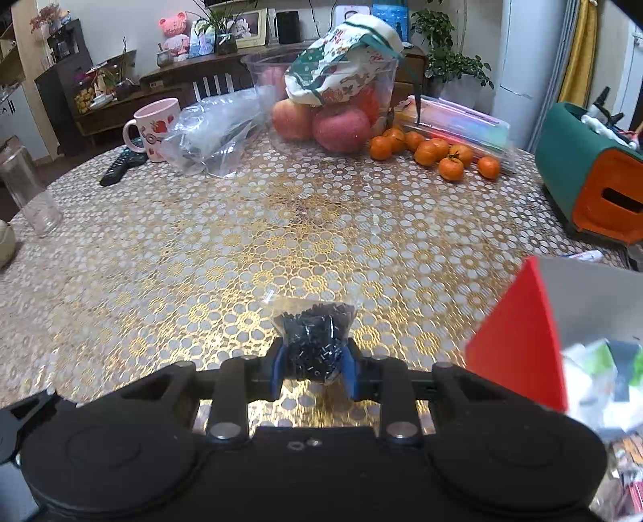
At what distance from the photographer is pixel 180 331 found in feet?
0.793

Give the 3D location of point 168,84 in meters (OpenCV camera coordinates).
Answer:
(-0.920, -1.200, 1.441)

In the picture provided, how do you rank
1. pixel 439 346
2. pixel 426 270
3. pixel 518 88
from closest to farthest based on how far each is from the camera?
pixel 439 346 < pixel 426 270 < pixel 518 88

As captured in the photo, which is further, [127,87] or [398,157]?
[127,87]

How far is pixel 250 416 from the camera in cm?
19.4

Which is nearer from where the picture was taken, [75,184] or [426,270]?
[426,270]

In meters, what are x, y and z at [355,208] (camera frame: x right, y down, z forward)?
(0.045, -0.074, 0.330)

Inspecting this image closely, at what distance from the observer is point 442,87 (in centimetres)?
117.6

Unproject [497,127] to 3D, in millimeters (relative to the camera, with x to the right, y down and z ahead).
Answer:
(291, -234, 371)

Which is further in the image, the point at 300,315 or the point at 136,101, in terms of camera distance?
the point at 136,101

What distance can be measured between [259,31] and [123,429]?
78.63 inches

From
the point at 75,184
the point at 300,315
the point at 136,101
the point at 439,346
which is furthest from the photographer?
the point at 136,101

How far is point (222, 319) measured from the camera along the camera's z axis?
0.813 ft

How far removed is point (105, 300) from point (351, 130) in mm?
369

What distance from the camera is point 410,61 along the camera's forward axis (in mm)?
1115

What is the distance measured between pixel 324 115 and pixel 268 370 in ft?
1.218

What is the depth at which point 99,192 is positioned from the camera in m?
0.419

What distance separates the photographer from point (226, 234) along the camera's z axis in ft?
1.037

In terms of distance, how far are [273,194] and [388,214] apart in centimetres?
14.1

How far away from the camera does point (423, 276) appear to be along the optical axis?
0.868 ft

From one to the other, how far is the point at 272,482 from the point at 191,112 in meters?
0.466

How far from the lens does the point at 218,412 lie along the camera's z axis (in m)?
0.063

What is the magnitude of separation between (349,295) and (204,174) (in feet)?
0.963
